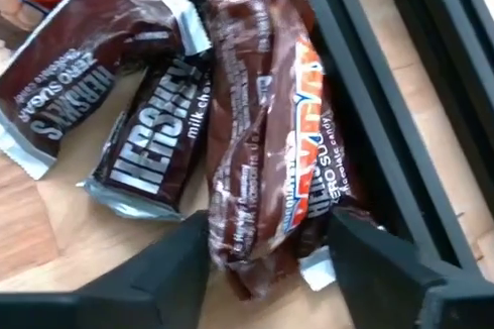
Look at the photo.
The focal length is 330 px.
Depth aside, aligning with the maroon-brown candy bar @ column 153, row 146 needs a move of 0.037 m to the left and 0.027 m up.
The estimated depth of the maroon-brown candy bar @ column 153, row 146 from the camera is 0.097 m.
